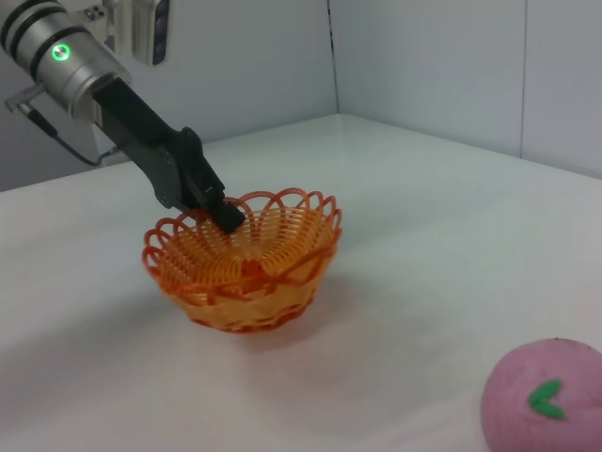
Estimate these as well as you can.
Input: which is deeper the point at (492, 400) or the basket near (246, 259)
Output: the basket near (246, 259)
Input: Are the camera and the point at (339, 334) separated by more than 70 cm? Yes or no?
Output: no
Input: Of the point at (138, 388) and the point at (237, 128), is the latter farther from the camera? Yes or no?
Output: yes
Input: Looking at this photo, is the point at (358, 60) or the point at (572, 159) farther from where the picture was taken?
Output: the point at (358, 60)
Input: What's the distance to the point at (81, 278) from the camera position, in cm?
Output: 52.2 cm
